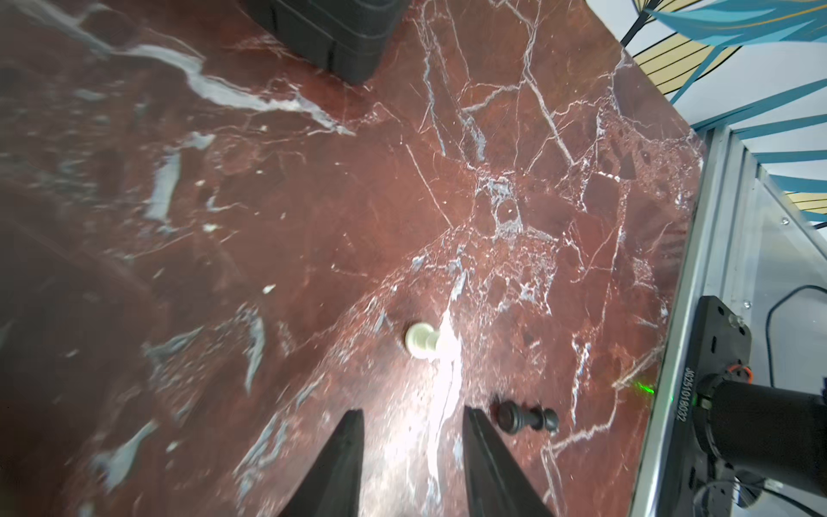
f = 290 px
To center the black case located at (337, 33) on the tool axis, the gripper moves 3.8 centimetres to the left and 11.6 centimetres up.
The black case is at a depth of 14.6 centimetres.
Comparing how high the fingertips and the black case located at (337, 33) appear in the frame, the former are lower.
